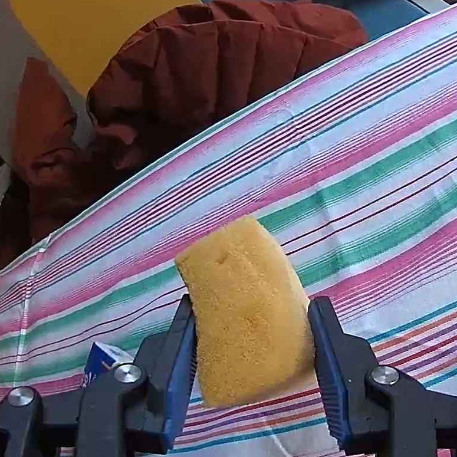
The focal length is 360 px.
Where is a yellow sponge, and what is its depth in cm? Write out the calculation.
Location: (247, 319)
Edges: (195, 320), (308, 298)
Size in the image = sqrt((308 - 195)^2 + (320 - 298)^2) = 115 px
Physical size: about 3.4 cm
Distance from the camera = focal length * physical size / size in the image = 360 * 3.4 / 115 = 10.6 cm
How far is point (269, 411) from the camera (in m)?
0.17
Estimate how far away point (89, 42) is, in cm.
71.1
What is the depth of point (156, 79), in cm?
43.7
